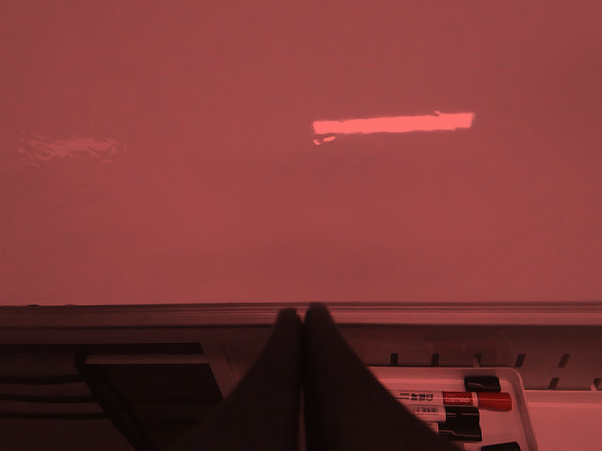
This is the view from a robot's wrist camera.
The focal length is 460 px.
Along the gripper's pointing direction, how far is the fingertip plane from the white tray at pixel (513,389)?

259 mm.

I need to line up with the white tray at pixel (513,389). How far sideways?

204 mm to the right.

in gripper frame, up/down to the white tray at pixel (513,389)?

244 mm down.

